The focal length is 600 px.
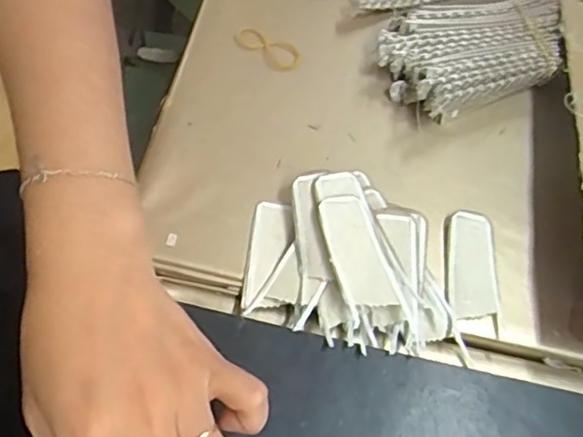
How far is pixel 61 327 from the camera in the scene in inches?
9.61

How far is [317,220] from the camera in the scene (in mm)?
352

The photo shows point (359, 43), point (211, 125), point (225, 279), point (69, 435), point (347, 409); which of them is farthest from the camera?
point (359, 43)

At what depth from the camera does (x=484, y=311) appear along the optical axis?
36.0 centimetres

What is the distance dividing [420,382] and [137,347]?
15.4 centimetres

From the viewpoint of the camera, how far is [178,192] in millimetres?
372

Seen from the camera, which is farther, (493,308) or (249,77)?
(249,77)

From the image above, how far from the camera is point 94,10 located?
0.302 metres

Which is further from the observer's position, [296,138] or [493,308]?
[296,138]

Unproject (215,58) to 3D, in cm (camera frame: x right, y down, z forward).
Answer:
(-5.4, -11.4, 42.6)

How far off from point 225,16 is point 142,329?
0.900 feet

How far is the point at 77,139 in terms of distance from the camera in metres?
0.276

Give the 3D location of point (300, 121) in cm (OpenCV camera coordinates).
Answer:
(0.6, -6.6, 40.6)

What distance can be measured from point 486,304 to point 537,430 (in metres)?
0.075

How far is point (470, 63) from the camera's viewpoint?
416 millimetres

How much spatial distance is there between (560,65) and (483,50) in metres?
0.055

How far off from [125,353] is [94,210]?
66 millimetres

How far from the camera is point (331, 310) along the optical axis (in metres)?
0.336

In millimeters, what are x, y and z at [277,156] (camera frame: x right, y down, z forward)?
(-9, -40, 389)

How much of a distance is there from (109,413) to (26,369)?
4.5 cm

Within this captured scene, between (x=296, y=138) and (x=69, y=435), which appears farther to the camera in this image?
(x=296, y=138)

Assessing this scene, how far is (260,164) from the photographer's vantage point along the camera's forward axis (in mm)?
385

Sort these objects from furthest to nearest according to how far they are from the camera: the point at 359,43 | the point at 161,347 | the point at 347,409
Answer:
the point at 359,43 → the point at 347,409 → the point at 161,347
